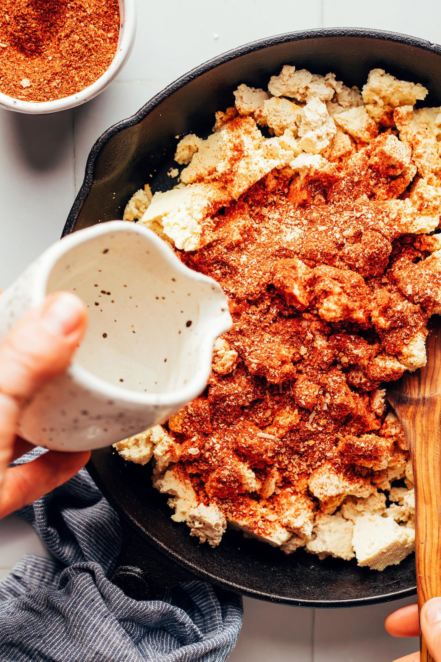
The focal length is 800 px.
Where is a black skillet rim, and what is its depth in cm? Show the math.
Location: (86, 190)
Opposite edges: (229, 587), (237, 47)
Apparent span = sqrt((237 - 229)**2 + (587 - 47)**2) = 540 px
True span ~ 24.2 cm
Depth = focal length * true span / apparent span = 800 * 24.2 / 540 = 35.9 cm
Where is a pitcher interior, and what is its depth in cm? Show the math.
Location: (134, 312)
Opposite edges: (88, 240), (183, 387)
Apparent span = sqrt((183 - 88)**2 + (387 - 240)**2) = 175 px
True span ~ 6.7 cm
Depth = focal length * true span / apparent span = 800 * 6.7 / 175 = 30.6 cm
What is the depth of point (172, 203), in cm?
38.3
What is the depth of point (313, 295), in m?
0.359
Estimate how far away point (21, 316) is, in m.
0.258
